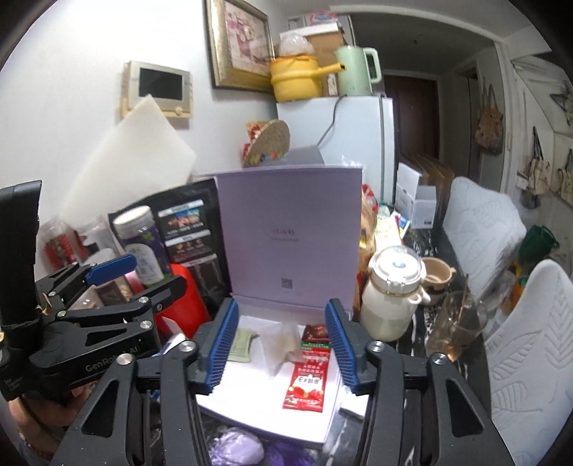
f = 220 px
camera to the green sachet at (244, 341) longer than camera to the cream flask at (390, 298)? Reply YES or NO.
YES

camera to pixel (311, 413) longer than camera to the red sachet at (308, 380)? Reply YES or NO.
NO

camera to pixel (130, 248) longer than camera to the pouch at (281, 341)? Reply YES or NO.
NO

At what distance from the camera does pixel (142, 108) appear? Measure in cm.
35.7

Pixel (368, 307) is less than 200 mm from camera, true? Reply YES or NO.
NO

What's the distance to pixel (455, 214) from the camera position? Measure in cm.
57.6

